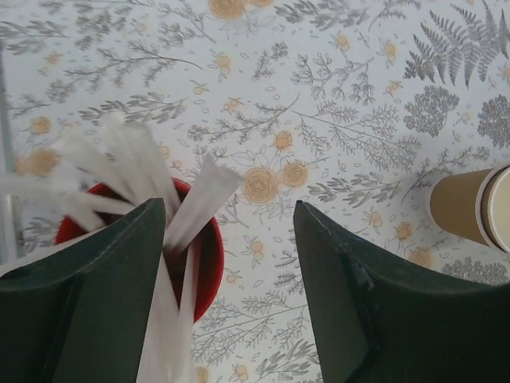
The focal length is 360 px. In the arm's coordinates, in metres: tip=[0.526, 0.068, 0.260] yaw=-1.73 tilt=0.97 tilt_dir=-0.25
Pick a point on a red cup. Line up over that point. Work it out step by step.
Red cup: at (207, 265)
Where the gripper would land: (216, 206)
Gap right in the image ≈ 0.000 m
Gap up in the image ≈ -0.045 m
Image right, in the arm's axes = (cos(yaw), sin(yaw)) = (cos(-1.73), sin(-1.73)) = (-0.159, -0.987)
Image up, in the arm's axes = (-sin(yaw), cos(yaw)) = (0.987, -0.159)
Move = gap right × image right + gap up × image up = 0.000 × (-0.159, -0.987) + (-0.045) × (0.987, -0.159) = (-0.044, 0.007) m
New position = tip + move = (0.526, 0.068) + (-0.044, 0.007) = (0.482, 0.075) m
Length of the move = √((-0.044)² + 0.007²) = 0.045 m
Lined up to begin with (within 0.02 m)? 0.045 ≥ 0.02, so no
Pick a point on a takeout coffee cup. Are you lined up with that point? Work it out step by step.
Takeout coffee cup: at (483, 207)
Where the gripper would land: (216, 206)
Gap right in the image ≈ 0.242 m
Gap up in the image ≈ -0.003 m
Image right, in the arm's axes = (cos(yaw), sin(yaw)) = (cos(-1.73), sin(-1.73)) = (-0.159, -0.987)
Image up, in the arm's axes = (-sin(yaw), cos(yaw)) = (0.987, -0.159)
Move = gap right × image right + gap up × image up = 0.242 × (-0.159, -0.987) + (-0.003) × (0.987, -0.159) = (-0.041, -0.238) m
New position = tip + move = (0.526, 0.068) + (-0.041, -0.238) = (0.485, -0.170) m
Length of the move = √((-0.041)² + (-0.238)²) = 0.242 m
Lined up (within 0.02 m)? 0.242 ≥ 0.02, so no
